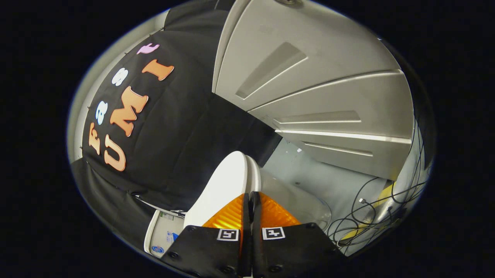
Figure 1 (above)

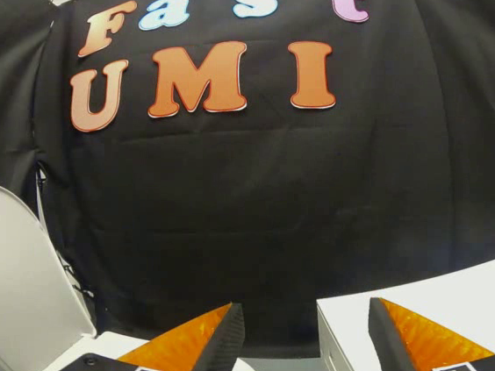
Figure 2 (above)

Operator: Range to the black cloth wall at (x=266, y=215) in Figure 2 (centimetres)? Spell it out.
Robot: one hundred two centimetres
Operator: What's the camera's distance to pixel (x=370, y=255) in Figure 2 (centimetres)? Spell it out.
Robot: ninety-nine centimetres
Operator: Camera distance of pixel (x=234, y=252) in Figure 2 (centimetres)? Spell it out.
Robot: one hundred six centimetres
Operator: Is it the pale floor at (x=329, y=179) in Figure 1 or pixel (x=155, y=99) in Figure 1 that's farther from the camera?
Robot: pixel (x=155, y=99) in Figure 1
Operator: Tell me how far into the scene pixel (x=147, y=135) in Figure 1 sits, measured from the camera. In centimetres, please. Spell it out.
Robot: seventy-four centimetres
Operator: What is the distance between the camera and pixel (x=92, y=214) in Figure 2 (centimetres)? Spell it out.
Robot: one hundred seventeen centimetres
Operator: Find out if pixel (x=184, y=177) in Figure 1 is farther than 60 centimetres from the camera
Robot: yes
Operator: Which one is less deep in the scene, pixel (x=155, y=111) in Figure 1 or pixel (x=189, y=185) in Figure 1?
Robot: pixel (x=155, y=111) in Figure 1
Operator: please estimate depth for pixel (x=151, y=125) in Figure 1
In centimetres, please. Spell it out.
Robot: seventy-three centimetres
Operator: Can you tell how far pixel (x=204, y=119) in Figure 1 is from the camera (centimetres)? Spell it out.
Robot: eighty-nine centimetres
